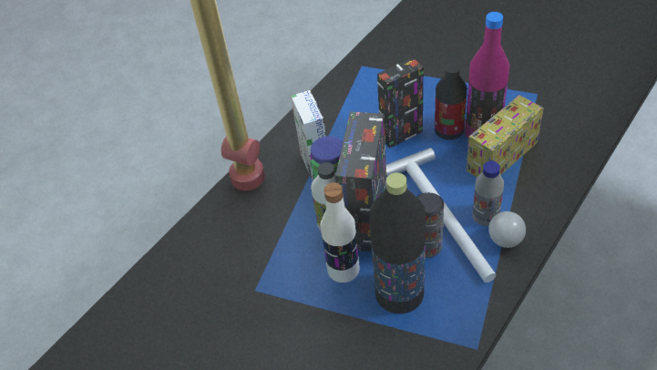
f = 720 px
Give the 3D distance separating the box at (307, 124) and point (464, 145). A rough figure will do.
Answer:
0.4 m.
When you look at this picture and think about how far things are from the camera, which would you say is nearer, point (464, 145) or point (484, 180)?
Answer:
Point (484, 180).
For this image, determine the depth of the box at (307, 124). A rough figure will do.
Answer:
1.4 m.
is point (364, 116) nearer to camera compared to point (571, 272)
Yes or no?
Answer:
Yes.
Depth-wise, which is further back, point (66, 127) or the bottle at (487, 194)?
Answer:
Point (66, 127).
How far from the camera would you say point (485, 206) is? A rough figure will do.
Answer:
1.3 m.
